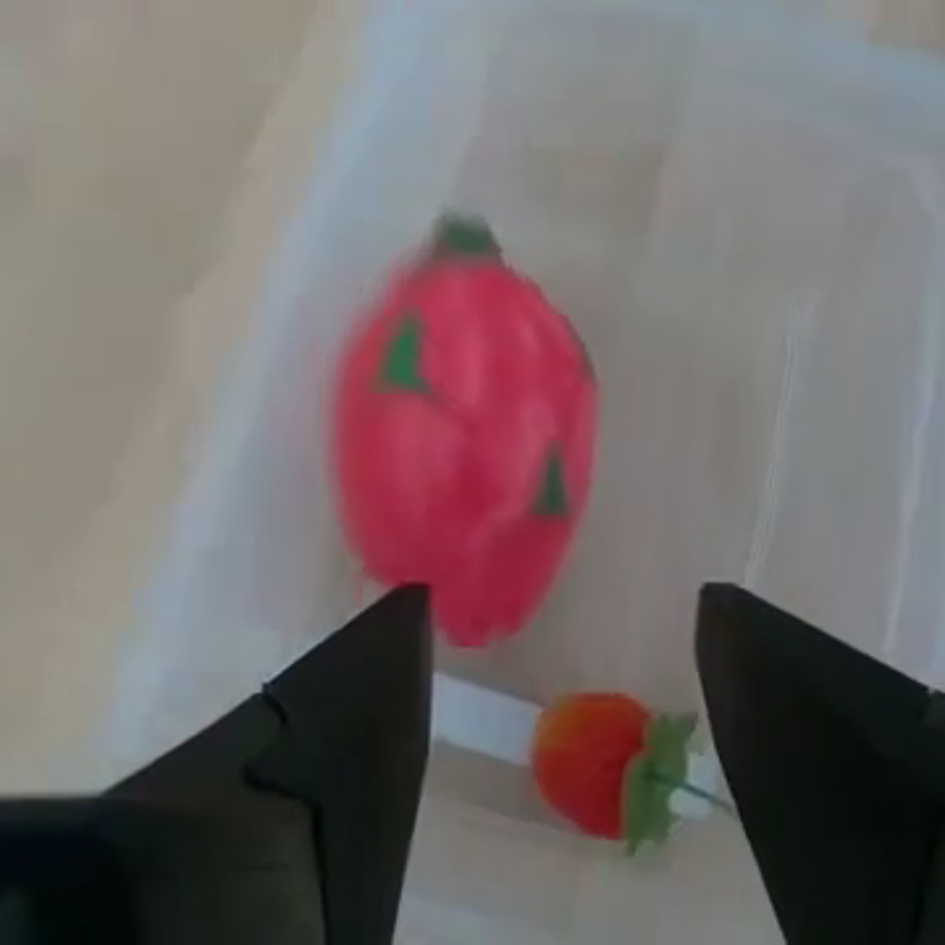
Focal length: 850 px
remaining end effector advance to the small strawberry at column 599, row 762 (inches) = 1.1
side offset from the gripper to the small strawberry at column 599, row 762 (inches; count right as positive) = +0.3
the small strawberry at column 599, row 762 vert. offset from the gripper's centerline, wrist cam (inches; positive means down) = +1.7
